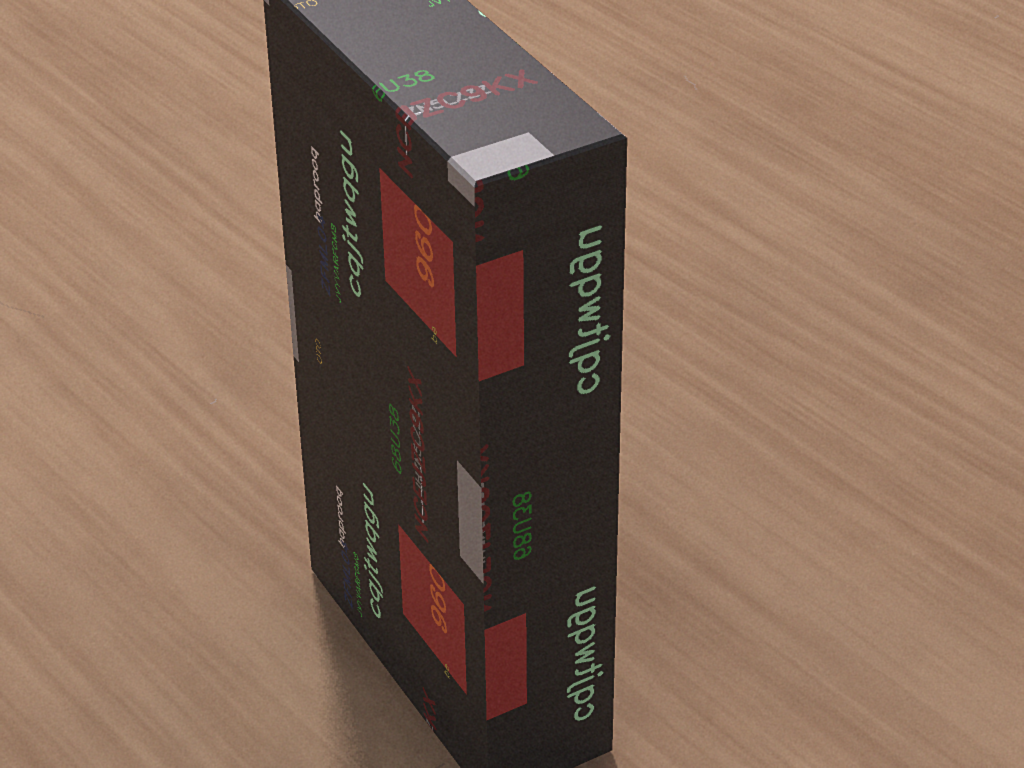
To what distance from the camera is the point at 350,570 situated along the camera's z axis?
0.599 metres

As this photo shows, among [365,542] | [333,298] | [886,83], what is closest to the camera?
[333,298]

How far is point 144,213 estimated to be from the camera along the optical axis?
76.6 centimetres

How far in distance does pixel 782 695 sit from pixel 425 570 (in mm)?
105

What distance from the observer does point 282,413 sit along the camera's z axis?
0.683 metres

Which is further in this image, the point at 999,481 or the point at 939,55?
the point at 939,55

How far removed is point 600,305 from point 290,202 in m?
0.097

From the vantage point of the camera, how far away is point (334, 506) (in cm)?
59.4

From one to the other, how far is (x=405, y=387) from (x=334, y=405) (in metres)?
0.051

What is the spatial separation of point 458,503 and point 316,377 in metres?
0.074

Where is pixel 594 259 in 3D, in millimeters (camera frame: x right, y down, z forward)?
(17, -26, 481)

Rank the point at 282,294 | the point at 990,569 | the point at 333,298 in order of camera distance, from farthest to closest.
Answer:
the point at 282,294
the point at 990,569
the point at 333,298

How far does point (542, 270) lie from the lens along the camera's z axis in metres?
0.475

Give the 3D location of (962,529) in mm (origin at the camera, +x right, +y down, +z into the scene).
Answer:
(123, 40, 640)

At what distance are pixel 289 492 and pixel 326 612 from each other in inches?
1.99

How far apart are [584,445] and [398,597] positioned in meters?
0.085

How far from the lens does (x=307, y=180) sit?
0.534 metres

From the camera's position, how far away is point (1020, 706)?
588 mm

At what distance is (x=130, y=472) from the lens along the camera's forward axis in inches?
26.09

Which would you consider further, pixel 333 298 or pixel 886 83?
pixel 886 83

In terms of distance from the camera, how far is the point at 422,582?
1.815 feet

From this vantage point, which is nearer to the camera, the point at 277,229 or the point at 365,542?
the point at 365,542

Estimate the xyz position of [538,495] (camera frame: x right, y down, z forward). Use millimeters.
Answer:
(6, 24, 511)
